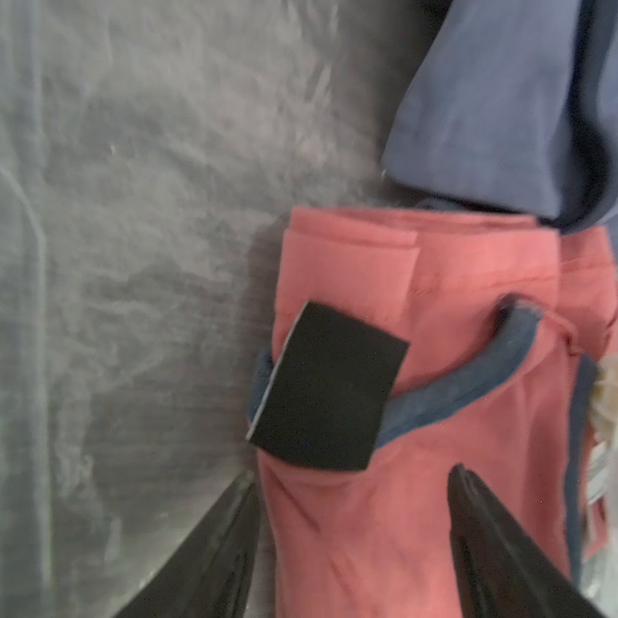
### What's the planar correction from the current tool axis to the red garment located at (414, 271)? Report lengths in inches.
right by 0.9 inches, up by 1.8 inches

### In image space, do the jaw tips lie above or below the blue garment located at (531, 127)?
below

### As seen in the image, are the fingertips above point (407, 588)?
yes

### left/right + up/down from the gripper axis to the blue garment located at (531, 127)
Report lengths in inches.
right by 3.0 inches, up by 3.3 inches

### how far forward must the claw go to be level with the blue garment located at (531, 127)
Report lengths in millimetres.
92 millimetres

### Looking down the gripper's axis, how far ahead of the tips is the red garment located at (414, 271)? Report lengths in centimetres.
4.1 centimetres

